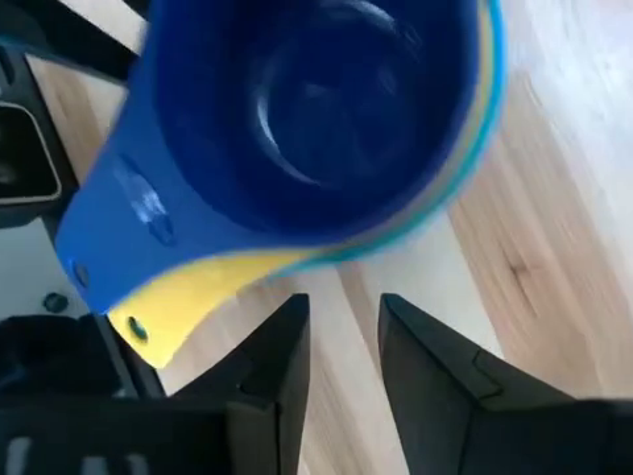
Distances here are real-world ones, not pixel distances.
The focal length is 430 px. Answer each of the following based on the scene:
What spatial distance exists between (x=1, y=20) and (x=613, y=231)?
0.17 m

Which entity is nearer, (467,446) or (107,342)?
(467,446)

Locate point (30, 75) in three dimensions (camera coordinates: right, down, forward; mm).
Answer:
(-129, -73, 189)

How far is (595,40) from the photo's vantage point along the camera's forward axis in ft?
0.42

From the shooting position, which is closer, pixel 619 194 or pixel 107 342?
pixel 619 194

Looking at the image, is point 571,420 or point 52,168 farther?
point 52,168

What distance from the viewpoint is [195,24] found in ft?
0.35

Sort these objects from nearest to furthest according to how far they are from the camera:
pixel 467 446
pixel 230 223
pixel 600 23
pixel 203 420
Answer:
pixel 203 420, pixel 467 446, pixel 230 223, pixel 600 23

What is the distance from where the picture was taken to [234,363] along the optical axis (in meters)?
0.07

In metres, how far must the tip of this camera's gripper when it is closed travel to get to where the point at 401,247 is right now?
0.05

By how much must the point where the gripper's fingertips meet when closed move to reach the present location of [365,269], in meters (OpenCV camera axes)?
(0.010, -0.008, 0.047)

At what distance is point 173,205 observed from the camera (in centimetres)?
10.7

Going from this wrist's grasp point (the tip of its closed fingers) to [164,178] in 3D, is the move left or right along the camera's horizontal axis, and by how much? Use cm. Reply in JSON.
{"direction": "left", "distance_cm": 4.6}

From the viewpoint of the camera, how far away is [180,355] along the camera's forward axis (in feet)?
0.61

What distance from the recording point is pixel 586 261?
13.5 centimetres

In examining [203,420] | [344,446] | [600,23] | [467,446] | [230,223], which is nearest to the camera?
[203,420]

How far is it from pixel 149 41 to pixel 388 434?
15.3 cm

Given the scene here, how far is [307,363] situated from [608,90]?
0.12 meters

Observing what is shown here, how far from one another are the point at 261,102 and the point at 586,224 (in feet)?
0.35

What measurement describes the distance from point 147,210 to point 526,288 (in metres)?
0.12

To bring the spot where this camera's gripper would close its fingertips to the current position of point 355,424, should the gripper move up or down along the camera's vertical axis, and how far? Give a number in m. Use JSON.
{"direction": "down", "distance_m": 0.053}

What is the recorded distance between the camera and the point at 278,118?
135 mm

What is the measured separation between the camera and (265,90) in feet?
0.43

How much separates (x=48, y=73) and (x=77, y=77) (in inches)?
0.67

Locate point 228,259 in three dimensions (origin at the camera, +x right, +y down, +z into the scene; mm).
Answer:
(-23, 6, 109)

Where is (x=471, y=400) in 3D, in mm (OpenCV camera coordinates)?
(21, 22, 59)

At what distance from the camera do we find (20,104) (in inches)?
7.20
